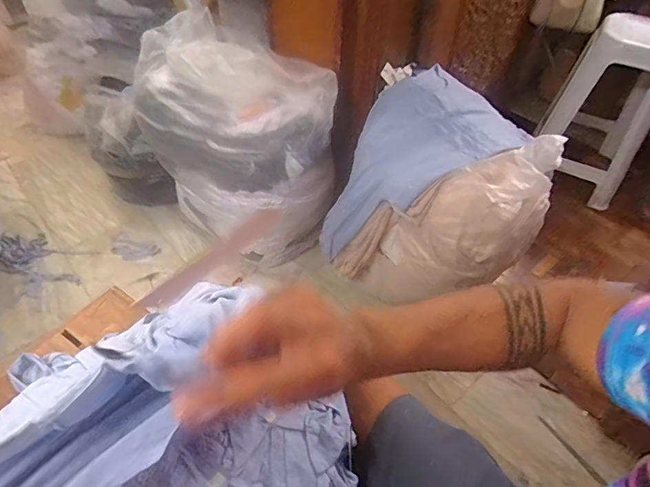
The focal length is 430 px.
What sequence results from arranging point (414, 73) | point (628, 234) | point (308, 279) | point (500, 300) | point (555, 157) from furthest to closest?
point (628, 234) → point (308, 279) → point (414, 73) → point (555, 157) → point (500, 300)

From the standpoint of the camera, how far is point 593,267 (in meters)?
1.677

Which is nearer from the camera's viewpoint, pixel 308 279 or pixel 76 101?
pixel 308 279

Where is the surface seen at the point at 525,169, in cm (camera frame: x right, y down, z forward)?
(49.2, -18.2, 106.2)

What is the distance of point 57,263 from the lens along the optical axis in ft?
4.681

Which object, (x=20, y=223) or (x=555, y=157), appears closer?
(x=555, y=157)

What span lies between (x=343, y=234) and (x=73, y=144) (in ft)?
4.401

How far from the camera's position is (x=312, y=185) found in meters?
1.309

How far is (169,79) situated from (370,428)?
105.6cm

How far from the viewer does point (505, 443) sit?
1126 millimetres

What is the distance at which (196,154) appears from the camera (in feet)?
4.068

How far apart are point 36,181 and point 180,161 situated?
0.825 meters

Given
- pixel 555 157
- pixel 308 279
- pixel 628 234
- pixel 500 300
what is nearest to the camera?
pixel 500 300

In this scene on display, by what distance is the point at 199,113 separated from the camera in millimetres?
1202

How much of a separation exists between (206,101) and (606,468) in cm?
142.4

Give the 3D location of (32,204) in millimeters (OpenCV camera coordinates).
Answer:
(-1099, -146, 1623)

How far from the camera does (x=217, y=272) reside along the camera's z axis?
1431 mm

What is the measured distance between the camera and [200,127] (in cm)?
121.0

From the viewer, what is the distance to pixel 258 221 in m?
1.347

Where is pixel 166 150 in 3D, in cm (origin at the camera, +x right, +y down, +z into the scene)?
(-48.0, -28.4, 131.2)

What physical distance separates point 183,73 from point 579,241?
1.499 meters

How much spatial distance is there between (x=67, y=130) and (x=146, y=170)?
2.169ft

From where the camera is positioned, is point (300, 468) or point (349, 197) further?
point (349, 197)
